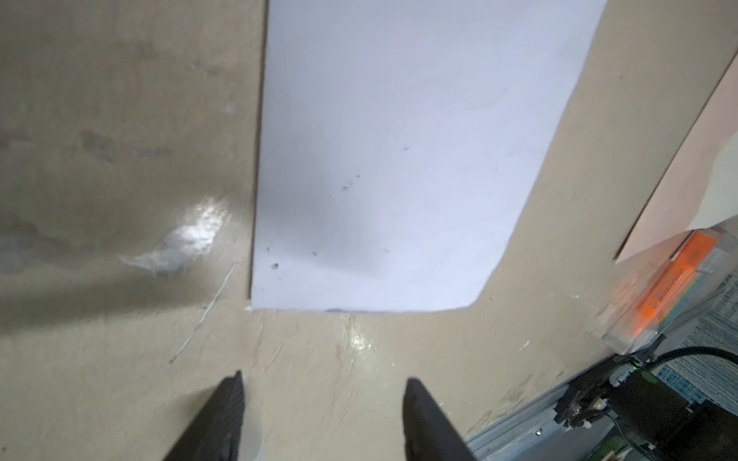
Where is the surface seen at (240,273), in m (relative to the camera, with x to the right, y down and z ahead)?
(-0.041, 0.012, 0.106)

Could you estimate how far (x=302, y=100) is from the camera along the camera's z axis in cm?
8.6

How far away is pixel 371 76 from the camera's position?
0.092 metres

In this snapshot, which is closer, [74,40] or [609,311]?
[74,40]

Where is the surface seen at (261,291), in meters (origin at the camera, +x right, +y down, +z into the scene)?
(-0.037, 0.019, 0.114)

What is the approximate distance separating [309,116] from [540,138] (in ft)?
0.343

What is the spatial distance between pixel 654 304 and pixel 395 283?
363mm

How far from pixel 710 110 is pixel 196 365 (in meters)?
0.306

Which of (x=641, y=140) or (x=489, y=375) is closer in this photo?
(x=641, y=140)

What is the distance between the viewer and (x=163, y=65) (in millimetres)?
66

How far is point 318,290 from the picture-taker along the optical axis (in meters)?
0.129

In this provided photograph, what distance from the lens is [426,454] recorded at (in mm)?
83

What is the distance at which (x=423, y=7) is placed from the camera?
8.9cm

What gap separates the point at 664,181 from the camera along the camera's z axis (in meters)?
0.252

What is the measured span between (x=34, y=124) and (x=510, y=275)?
0.210 metres

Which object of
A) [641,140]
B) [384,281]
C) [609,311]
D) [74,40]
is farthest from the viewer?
[609,311]

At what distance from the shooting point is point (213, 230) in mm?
93

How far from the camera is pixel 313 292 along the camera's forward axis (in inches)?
5.02

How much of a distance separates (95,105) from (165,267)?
0.044 meters

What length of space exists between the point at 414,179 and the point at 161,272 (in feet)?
0.274

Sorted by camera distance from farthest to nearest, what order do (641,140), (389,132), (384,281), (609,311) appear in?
1. (609,311)
2. (641,140)
3. (384,281)
4. (389,132)

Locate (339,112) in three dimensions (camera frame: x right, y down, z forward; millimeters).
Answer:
(-9, -31, 93)

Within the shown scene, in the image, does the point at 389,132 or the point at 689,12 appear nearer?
the point at 389,132
